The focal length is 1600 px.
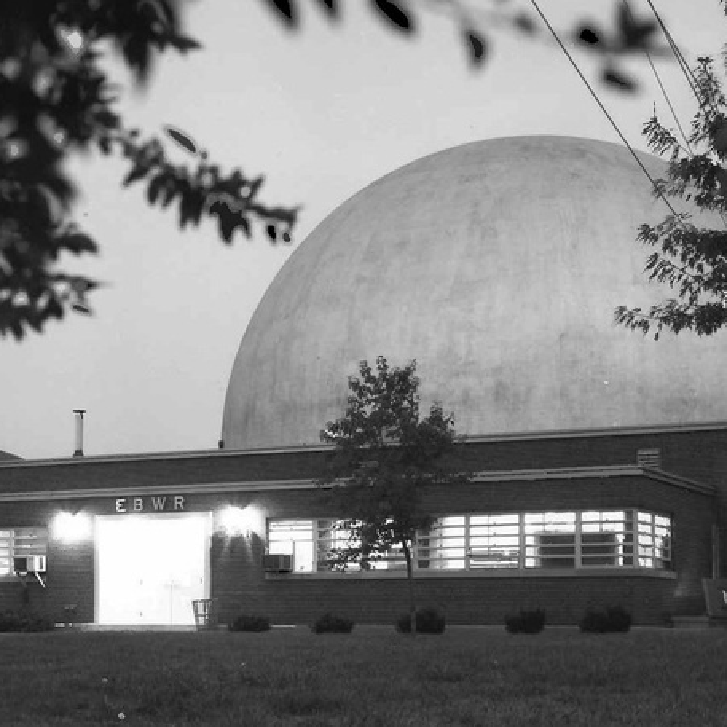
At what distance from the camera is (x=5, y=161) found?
3.65 meters

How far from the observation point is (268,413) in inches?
2160

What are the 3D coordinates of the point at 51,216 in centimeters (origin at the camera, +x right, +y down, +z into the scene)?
(-74, -35, 375)

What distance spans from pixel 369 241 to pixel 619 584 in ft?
59.4

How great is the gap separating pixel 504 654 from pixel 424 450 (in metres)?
15.7

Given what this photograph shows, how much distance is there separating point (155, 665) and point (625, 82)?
13944 millimetres

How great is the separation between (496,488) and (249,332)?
18.7 meters

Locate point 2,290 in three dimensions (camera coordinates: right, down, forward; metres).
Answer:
(-0.90, -0.18, 3.95)

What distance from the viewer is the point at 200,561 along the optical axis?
157 feet

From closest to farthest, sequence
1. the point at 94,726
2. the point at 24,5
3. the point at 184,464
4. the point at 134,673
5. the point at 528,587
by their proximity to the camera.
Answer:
the point at 24,5 < the point at 94,726 < the point at 134,673 < the point at 528,587 < the point at 184,464

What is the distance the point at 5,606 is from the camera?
1896 inches

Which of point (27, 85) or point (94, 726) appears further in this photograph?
point (94, 726)

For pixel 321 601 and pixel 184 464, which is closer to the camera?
pixel 321 601

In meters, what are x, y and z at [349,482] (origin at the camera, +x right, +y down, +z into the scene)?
(-0.30, 2.63, 35.40)

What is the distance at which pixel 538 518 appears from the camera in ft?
139

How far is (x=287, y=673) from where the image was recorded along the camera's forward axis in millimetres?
14694

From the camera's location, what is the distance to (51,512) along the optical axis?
162 feet

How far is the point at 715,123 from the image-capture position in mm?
20515

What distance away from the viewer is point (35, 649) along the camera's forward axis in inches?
832

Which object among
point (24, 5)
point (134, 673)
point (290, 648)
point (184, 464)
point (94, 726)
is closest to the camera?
point (24, 5)

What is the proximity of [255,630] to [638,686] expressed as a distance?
26459mm

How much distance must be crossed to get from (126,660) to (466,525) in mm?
25986

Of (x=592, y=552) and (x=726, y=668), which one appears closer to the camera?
(x=726, y=668)
